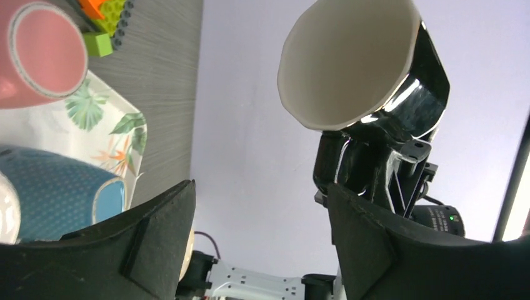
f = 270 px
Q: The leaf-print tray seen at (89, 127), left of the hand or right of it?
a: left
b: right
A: a
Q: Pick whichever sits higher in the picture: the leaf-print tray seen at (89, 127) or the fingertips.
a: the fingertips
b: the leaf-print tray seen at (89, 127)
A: b
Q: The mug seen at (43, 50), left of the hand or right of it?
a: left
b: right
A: a
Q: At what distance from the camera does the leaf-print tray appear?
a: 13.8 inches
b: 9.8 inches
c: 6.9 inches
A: a
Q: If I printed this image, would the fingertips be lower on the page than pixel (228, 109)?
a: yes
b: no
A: a
